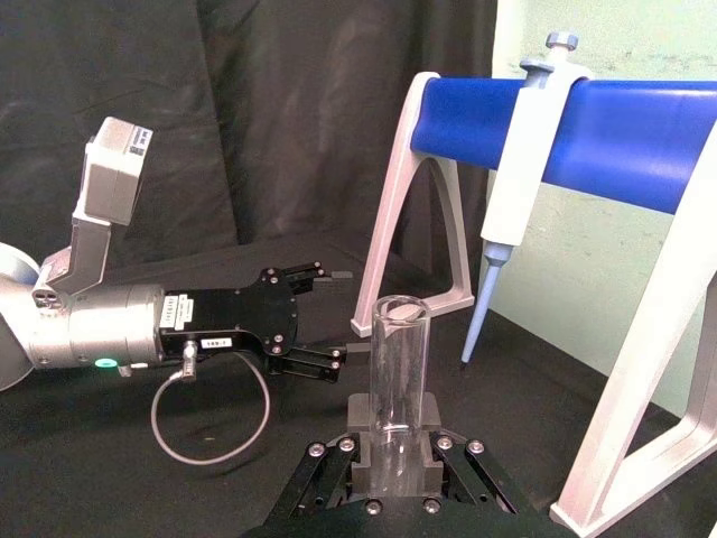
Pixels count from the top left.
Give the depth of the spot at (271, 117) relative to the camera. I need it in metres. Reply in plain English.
Relative to the camera, the spot at (271, 117) sits at a depth of 0.705 metres.
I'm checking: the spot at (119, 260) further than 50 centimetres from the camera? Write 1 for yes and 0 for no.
1
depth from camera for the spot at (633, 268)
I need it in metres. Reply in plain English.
The spot at (633, 268) appears at a camera distance of 0.699 metres.
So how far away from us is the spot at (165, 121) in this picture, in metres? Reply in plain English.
From the viewpoint of this photo, the spot at (165, 121) is 0.624 metres away.
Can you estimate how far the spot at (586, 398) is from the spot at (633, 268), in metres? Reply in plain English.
Taking depth into account, the spot at (633, 268) and the spot at (586, 398) are 0.376 metres apart.
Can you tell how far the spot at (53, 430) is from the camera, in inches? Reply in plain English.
The camera is separated from the spot at (53, 430) by 14.7 inches.
